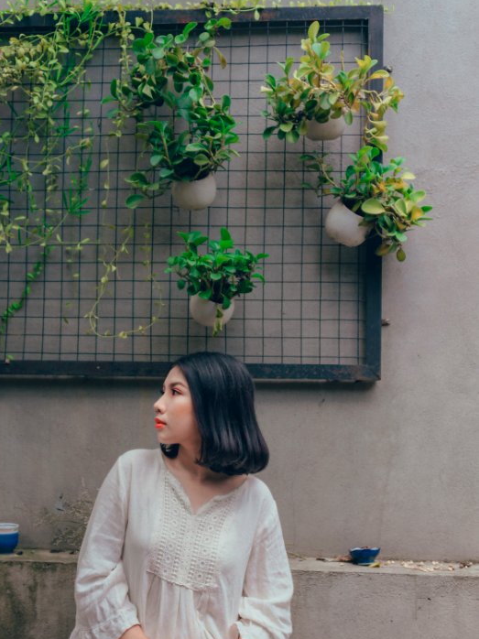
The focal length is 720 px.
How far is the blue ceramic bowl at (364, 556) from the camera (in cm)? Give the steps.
Edge pixels: (348, 554), (379, 554)
True size ≈ 10.8 cm
Apparent size = 379 − 348 = 31 px
Depth = focal length × true size ÷ apparent size = 720 × 10.8 ÷ 31 = 250.8 cm
